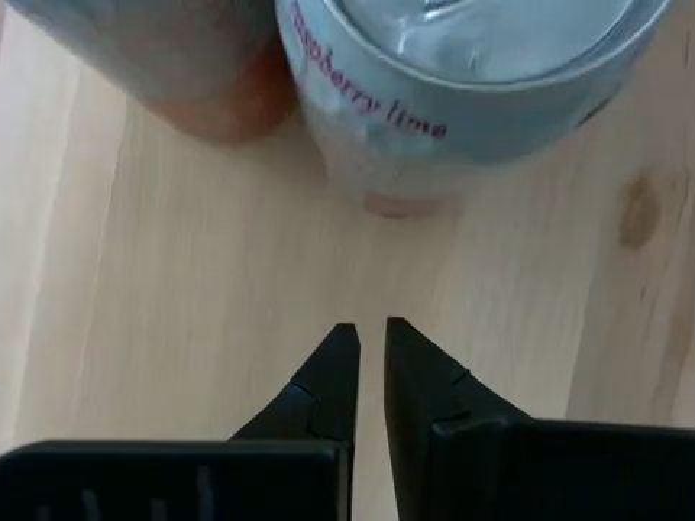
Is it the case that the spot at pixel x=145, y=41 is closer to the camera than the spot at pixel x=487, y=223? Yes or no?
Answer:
Yes
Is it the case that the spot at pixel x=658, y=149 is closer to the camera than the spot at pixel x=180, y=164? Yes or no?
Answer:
No
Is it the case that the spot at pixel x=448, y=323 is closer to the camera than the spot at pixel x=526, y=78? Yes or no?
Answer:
No
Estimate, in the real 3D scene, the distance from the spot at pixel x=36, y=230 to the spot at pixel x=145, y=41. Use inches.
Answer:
That's roughly 7.2 inches.
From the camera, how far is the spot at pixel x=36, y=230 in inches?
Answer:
The depth is 9.1 inches.
